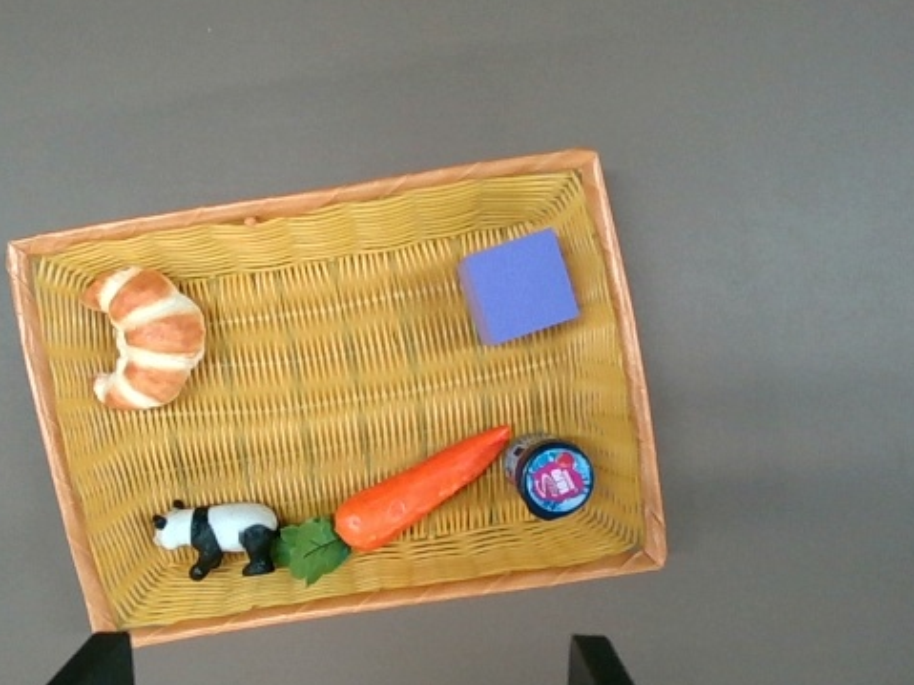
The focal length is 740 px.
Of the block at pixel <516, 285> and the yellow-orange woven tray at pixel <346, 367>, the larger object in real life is the yellow-orange woven tray.
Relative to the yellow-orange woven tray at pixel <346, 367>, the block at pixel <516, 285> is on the right in the image.
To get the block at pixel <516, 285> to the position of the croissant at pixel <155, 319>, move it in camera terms 24 centimetres to the left, 2 centimetres down and 2 centimetres forward.
